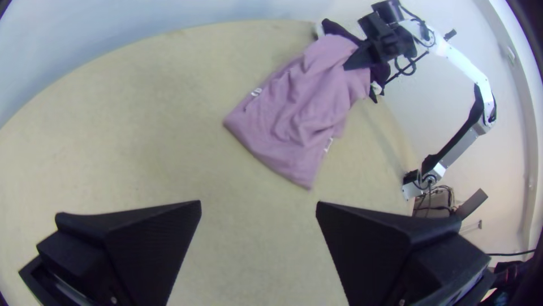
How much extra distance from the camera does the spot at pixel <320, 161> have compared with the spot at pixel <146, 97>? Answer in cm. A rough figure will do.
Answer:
8 centimetres
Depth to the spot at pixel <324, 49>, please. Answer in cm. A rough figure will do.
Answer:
29 centimetres
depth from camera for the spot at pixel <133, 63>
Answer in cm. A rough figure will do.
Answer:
25 centimetres
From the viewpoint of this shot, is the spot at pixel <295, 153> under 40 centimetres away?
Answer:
Yes
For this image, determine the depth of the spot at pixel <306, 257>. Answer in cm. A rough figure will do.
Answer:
26 centimetres
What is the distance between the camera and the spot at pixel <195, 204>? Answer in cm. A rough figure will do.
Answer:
10 centimetres
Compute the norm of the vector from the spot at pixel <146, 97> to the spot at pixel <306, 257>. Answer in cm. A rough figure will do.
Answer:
34 centimetres
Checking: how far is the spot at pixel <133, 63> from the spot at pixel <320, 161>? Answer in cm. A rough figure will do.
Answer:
37 centimetres
